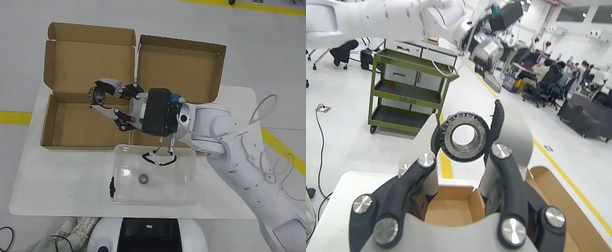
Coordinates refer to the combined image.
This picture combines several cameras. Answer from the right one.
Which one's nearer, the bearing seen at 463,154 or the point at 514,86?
bearing seen at 463,154
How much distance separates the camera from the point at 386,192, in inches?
3.1
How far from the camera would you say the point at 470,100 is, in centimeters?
294.1
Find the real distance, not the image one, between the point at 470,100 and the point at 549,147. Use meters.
1.466
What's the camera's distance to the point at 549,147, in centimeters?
260.4
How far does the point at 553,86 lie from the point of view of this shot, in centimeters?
414.9
